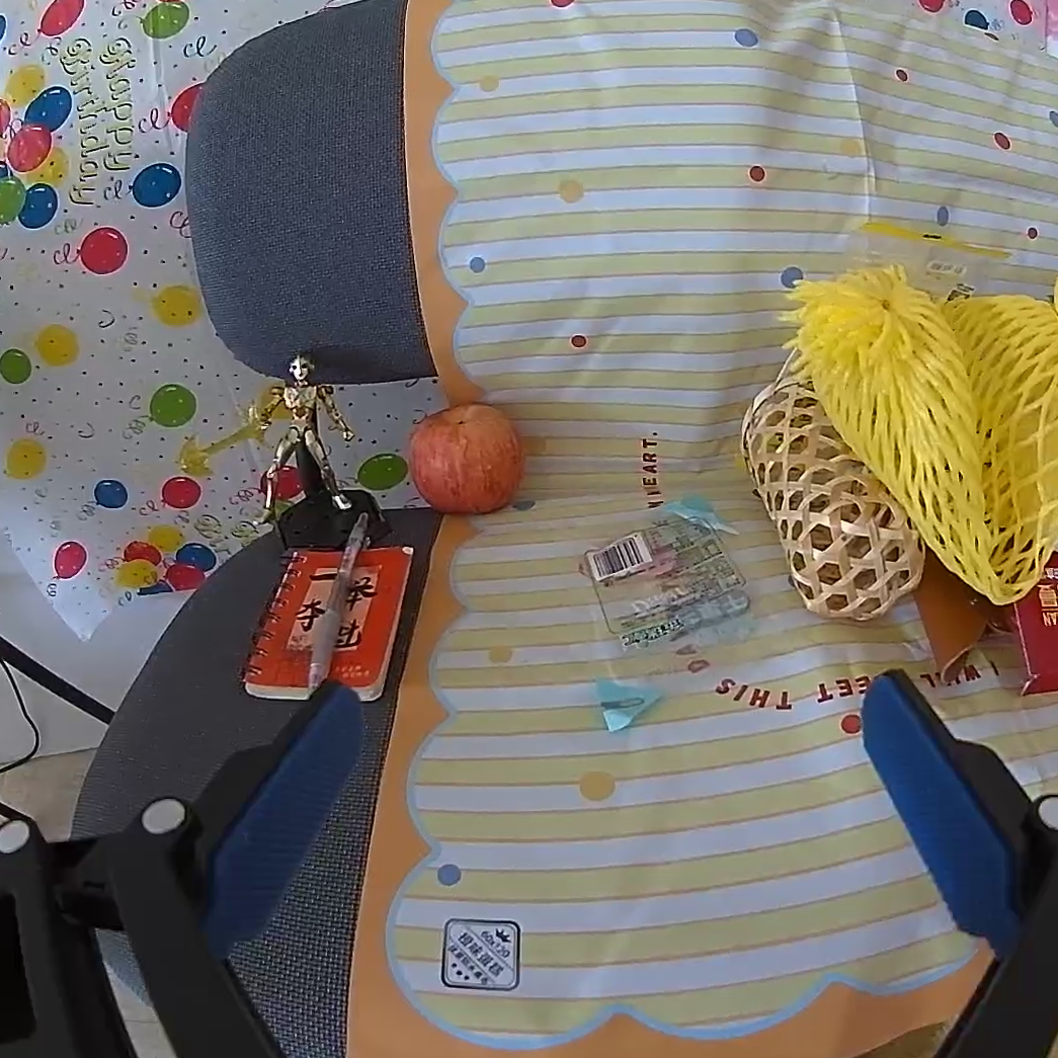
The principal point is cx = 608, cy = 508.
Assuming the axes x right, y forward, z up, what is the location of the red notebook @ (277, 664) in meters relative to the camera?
-0.172, 0.283, -0.078

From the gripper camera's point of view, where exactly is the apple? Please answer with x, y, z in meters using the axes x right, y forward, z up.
-0.090, 0.373, 0.039

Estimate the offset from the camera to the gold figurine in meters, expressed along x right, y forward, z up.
-0.198, 0.359, 0.073

